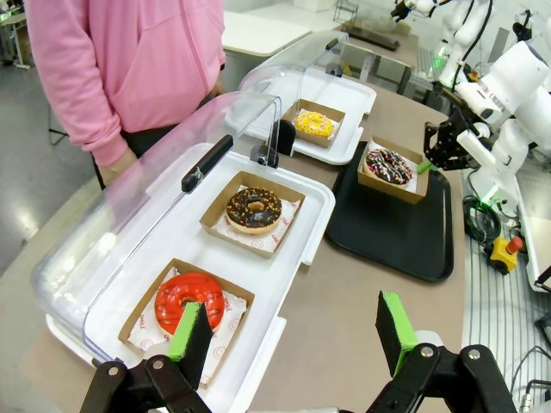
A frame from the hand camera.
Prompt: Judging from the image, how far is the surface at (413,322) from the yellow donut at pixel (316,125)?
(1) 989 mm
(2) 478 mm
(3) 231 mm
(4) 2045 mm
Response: 2

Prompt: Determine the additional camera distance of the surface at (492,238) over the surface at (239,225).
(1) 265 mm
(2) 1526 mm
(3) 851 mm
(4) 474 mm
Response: 1

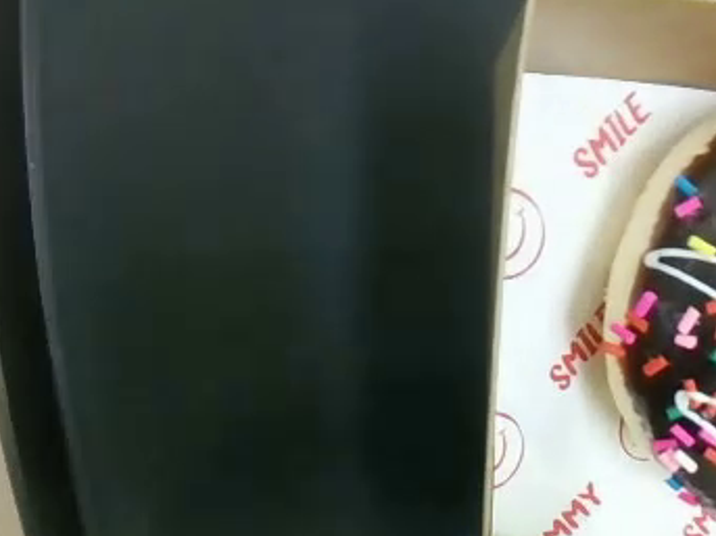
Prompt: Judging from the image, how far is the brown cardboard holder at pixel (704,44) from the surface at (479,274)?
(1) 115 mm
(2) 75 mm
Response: 2

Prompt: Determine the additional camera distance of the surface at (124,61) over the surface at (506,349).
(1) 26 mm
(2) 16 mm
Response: 1

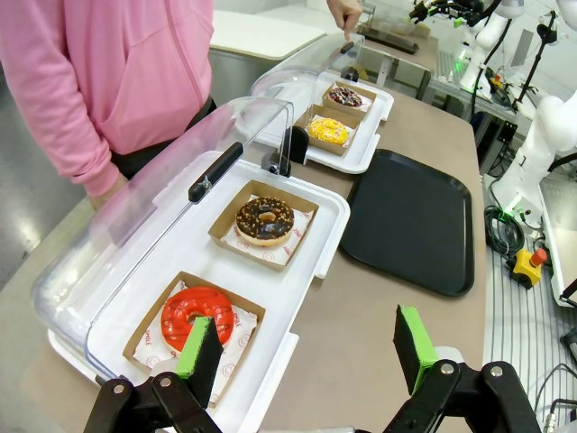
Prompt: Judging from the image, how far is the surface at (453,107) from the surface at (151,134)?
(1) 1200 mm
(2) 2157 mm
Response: 2

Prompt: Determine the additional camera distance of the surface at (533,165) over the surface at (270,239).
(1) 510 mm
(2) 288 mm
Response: 2

